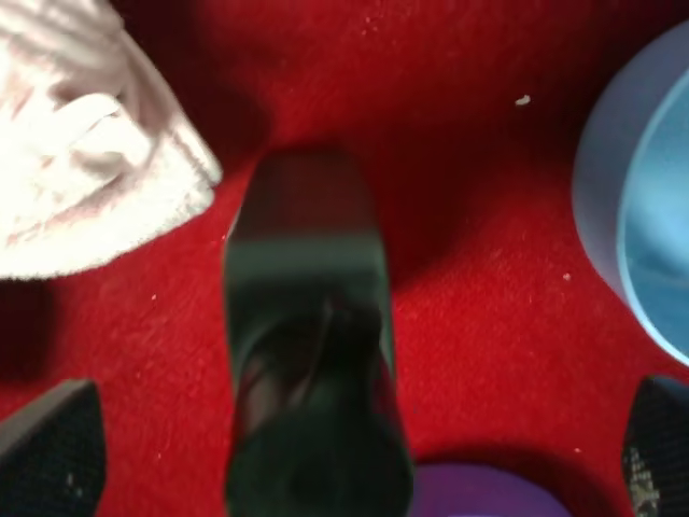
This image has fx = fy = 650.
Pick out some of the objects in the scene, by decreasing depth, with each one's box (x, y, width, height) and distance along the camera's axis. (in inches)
purple round object: [410, 464, 162, 53], 10.0 in
blue plastic cup: [573, 23, 116, 342], 9.1 in
white cloth: [0, 0, 222, 279], 6.3 in

